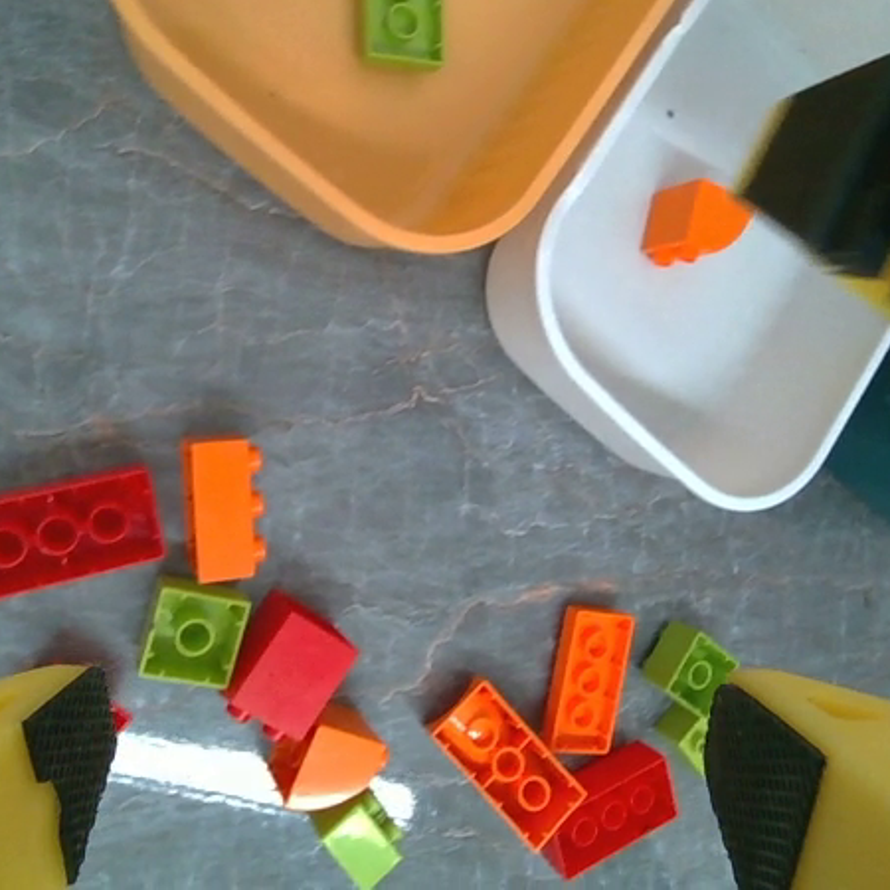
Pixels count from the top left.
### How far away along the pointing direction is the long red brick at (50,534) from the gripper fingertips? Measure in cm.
14.1 cm.

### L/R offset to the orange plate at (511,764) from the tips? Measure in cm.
Right 4.3 cm.

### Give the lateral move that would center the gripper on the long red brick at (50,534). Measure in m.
Left 0.118 m.

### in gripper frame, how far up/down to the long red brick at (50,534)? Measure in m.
Down 0.073 m.

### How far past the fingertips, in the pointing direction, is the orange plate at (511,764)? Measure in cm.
15.8 cm.

